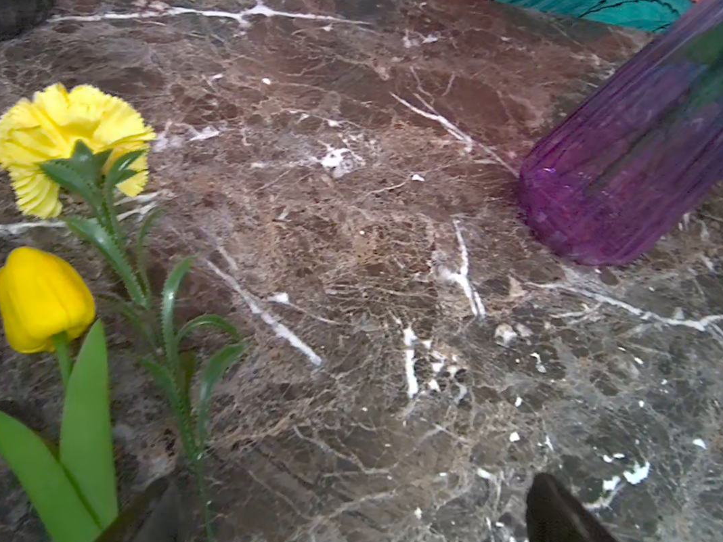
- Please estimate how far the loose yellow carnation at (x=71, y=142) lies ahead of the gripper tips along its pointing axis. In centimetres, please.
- approximately 16.3 cm
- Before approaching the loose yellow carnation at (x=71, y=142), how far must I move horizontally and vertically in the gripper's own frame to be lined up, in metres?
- 0.140 m left; 0.026 m up
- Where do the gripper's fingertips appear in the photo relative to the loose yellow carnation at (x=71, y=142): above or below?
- below
